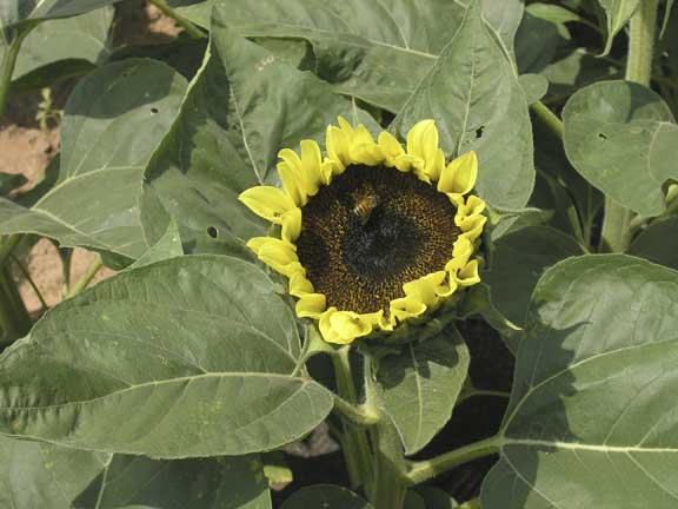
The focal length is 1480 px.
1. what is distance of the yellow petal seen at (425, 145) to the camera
about 65.4 centimetres
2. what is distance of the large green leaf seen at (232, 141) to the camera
about 72.4 centimetres
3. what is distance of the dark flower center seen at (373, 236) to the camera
about 65.7 centimetres
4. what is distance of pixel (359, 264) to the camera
about 65.1 centimetres
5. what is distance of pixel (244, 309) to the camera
about 66.7 centimetres
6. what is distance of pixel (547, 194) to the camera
about 96.2 centimetres
